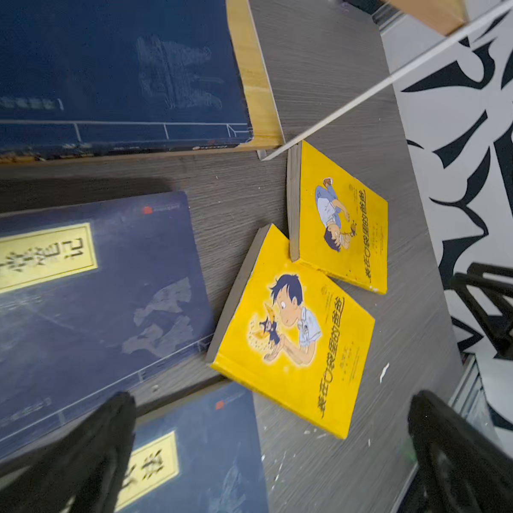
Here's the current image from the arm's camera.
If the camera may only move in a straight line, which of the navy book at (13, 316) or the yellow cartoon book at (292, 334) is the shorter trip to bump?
the navy book

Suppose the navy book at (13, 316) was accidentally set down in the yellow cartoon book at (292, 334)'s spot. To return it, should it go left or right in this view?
left

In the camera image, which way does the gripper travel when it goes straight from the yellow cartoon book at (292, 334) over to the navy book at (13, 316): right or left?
left

